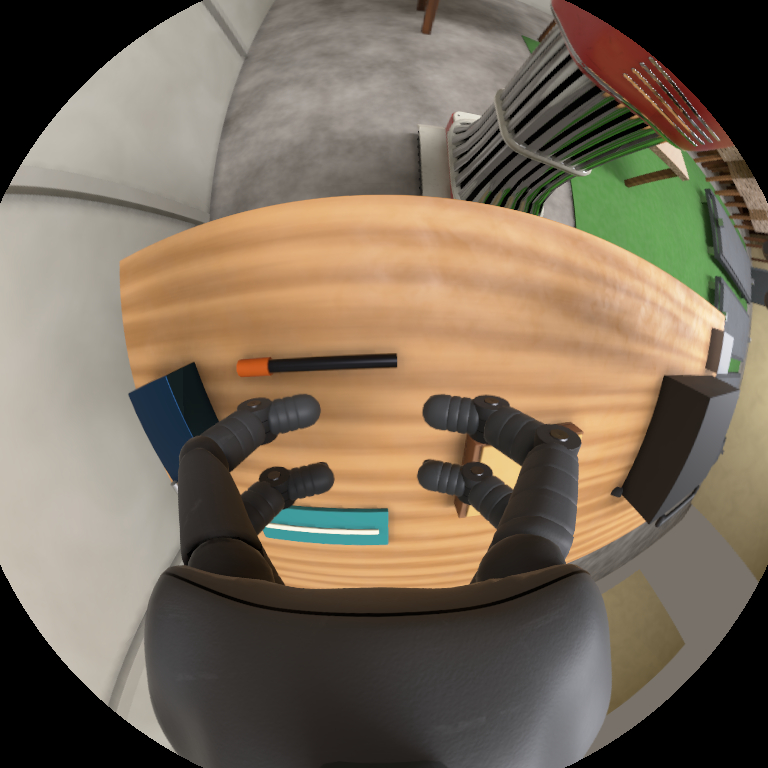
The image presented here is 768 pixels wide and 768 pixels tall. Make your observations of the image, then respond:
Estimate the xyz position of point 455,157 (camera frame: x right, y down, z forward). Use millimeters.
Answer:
(222, -703, 552)

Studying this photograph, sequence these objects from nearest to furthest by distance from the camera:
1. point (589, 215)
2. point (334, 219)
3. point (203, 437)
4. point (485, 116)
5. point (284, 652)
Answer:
point (284, 652) < point (203, 437) < point (334, 219) < point (485, 116) < point (589, 215)

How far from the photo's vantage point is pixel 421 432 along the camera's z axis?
1.011 feet

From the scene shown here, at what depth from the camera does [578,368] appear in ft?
0.936

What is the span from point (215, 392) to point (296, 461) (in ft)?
0.468

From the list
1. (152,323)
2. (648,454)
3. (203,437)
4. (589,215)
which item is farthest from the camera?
(589,215)

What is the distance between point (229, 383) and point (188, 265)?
0.531ft

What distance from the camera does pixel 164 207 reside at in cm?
47.6

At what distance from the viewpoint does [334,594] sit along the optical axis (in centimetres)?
2.9

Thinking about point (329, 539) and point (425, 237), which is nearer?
point (425, 237)

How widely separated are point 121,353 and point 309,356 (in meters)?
0.706

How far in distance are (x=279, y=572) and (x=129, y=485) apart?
534mm

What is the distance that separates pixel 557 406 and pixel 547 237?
22.7cm

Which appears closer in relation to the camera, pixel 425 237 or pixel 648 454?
pixel 425 237

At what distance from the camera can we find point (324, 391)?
28.7cm

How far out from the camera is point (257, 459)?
12.54 inches

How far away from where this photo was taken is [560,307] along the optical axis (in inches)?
10.13

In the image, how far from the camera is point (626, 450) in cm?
35.0

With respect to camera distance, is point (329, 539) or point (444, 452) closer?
point (444, 452)

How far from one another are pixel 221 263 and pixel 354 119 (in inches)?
42.50

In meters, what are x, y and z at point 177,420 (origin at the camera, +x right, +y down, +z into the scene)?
(-0.243, 0.043, 0.230)

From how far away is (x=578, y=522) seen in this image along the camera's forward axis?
415 millimetres

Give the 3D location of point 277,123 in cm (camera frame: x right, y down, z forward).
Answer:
(-47.6, -116.4, 64.0)
